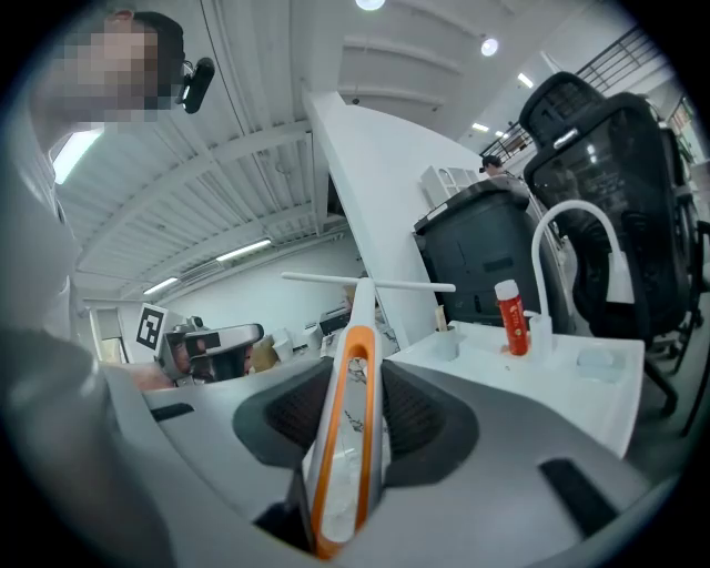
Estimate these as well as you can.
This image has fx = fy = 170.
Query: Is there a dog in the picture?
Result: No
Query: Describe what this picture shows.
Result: A fisheye view of a bright indoor workspace shows a gripper holding a tool with orange edges and a thin white crossbar, near a white surface with a red tube on it, with a black office chair and people in view.
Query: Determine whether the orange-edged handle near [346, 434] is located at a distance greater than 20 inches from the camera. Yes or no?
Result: Yes.
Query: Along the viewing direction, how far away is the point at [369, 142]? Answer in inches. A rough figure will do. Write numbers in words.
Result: Thirty-six inches.
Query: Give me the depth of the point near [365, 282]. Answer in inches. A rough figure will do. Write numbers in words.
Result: Seven inches.
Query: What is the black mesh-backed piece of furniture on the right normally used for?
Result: Sitting on
